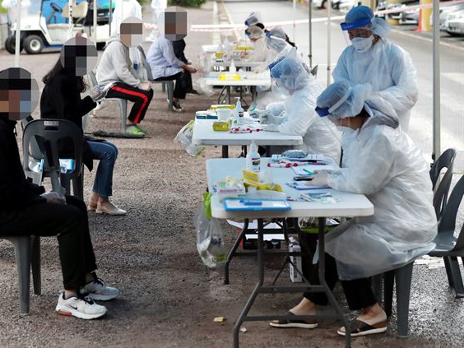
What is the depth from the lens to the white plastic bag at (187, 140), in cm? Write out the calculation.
Edges: (180, 129), (202, 151)
Real size across the line of sight ≈ 27.5 cm
Size in pixels = √((202 - 180)² + (151 - 129)²) = 31 px
Focal length ≈ 920 px
Depth = focal length × real size / size in pixels = 920 × 27.5 / 31 = 816.1 cm
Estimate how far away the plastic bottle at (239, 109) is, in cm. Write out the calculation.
Edges: (238, 97), (237, 126)
Real size across the line of sight ≈ 24.4 cm
Size in pixels = √((238 - 237)² + (126 - 97)²) = 29 px
Depth = focal length × real size / size in pixels = 920 × 24.4 / 29 = 774.1 cm
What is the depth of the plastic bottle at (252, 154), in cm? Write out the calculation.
Edges: (253, 141), (253, 171)
Real size across the line of sight ≈ 18.1 cm
Size in pixels = 171 - 141 = 30 px
Depth = focal length × real size / size in pixels = 920 × 18.1 / 30 = 555.1 cm
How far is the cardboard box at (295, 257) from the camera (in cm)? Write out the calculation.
Edges: (292, 236), (295, 283)
Real size across the line of sight ≈ 30.4 cm
Size in pixels = √((295 - 292)² + (283 - 236)²) = 47 px
Depth = focal length × real size / size in pixels = 920 × 30.4 / 47 = 595.1 cm
